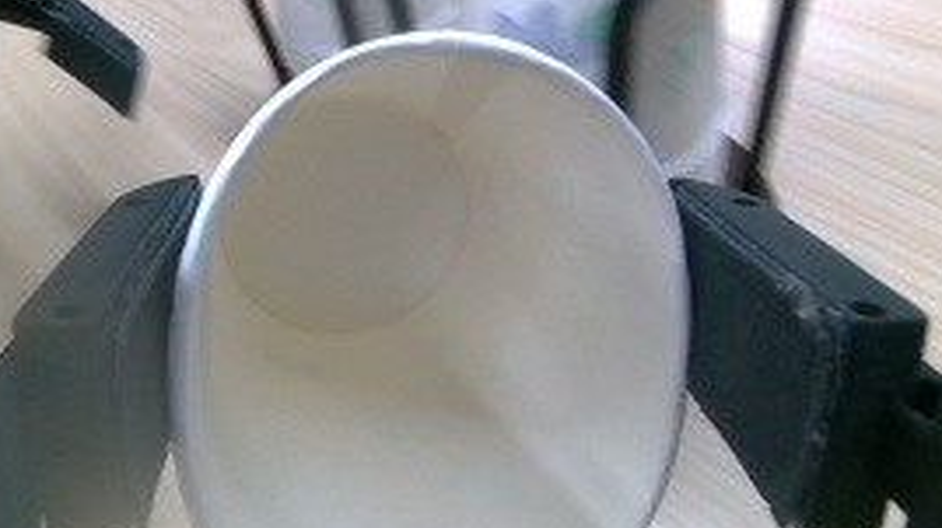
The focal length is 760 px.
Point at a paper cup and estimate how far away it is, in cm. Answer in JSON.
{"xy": [432, 305], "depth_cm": 13.7}
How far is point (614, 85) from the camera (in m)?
0.151
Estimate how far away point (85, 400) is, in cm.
6.6
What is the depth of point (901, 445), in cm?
6.7
